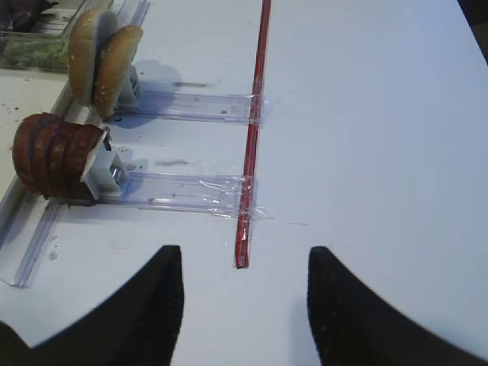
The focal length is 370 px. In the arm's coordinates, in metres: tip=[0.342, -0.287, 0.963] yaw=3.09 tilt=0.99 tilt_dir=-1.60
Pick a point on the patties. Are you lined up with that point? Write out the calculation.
Patties: pixel (53, 157)
Spot straight below the gripper: (250, 345)
Offset right in the picture ~ -0.148 m
Offset up in the picture ~ 0.122 m
Picture right, in the arm's axes = (cos(yaw), sin(yaw)) = (cos(3.09), sin(3.09)) = (-0.999, 0.052)
Picture up, in the arm's axes = (-sin(yaw), cos(yaw)) = (-0.052, -0.999)
Move = offset right * picture right + offset up * picture up = -0.148 * (-0.999, 0.052) + 0.122 * (-0.052, -0.999) = (0.142, -0.130) m
New position = tip + move = (0.342, -0.287) + (0.142, -0.130) = (0.484, -0.417) m
Length of the move = sqrt(0.142**2 + (-0.130)**2) = 0.193 m
Lined up (within 0.02 m)? 0.193 >= 0.02, so no
